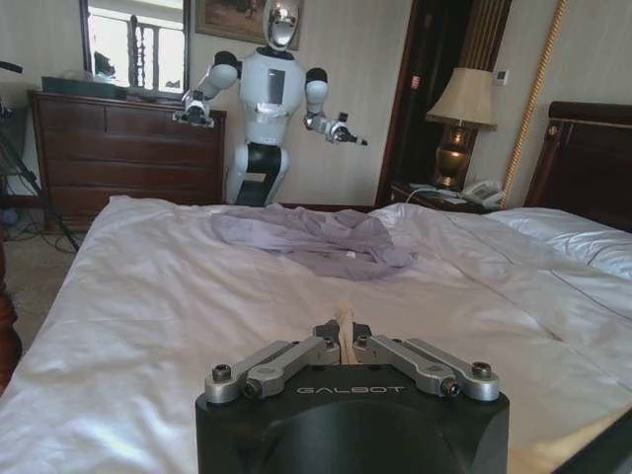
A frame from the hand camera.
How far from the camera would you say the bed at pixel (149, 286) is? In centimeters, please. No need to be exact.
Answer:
84 cm
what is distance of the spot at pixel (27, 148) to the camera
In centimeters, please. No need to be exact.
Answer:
274 cm
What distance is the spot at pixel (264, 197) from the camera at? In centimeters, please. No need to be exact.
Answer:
218 cm
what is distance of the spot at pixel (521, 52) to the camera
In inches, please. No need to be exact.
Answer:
89 in
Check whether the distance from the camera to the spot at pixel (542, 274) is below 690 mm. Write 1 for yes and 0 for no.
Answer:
0
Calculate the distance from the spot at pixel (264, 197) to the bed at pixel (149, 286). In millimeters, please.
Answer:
1388 mm
